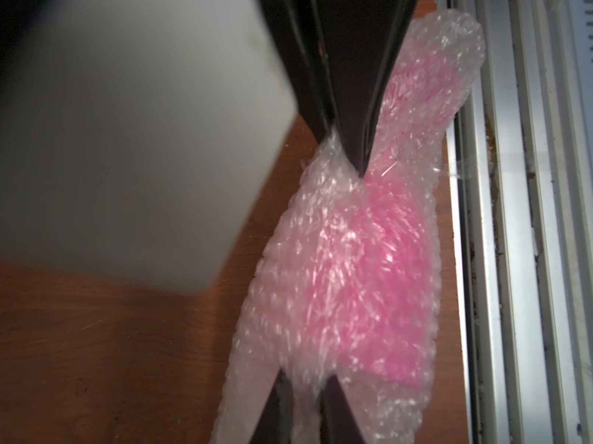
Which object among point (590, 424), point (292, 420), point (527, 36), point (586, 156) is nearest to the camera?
point (292, 420)

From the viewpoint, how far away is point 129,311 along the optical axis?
20.8cm

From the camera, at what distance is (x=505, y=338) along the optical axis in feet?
0.598

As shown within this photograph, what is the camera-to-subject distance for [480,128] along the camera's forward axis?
0.682 feet

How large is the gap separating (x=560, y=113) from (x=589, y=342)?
0.171m

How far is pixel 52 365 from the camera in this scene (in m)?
0.207

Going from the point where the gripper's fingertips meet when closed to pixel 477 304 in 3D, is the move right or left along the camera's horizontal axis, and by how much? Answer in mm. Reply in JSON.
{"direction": "right", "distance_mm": 138}

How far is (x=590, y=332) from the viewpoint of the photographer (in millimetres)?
173

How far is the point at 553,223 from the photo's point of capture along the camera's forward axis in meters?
0.189

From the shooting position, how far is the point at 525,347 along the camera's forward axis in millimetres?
178

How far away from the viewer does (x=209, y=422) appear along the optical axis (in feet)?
0.618

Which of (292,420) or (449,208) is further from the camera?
(449,208)

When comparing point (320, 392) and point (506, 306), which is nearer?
point (320, 392)

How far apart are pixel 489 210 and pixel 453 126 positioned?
0.245 feet

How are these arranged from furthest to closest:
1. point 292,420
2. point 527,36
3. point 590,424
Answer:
point 527,36 → point 590,424 → point 292,420

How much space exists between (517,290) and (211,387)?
24.8 cm

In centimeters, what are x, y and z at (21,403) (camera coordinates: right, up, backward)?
(-21.8, -13.5, -20.5)

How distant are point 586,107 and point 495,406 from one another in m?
0.239

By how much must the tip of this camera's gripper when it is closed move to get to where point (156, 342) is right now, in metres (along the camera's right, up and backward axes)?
(-0.116, -0.038, -0.108)

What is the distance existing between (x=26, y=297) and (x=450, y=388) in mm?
349

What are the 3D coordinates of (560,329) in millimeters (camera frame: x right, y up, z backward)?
(201, -76, -177)

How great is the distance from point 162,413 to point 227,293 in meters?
0.096

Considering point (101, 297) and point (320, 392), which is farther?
point (101, 297)

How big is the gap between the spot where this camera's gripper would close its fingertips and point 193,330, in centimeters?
14.0

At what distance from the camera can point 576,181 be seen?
0.191m

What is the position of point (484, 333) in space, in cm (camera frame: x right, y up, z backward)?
(14.5, -8.0, -18.2)

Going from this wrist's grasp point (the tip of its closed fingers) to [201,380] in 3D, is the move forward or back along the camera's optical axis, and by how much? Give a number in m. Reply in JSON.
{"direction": "forward", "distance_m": 0.100}
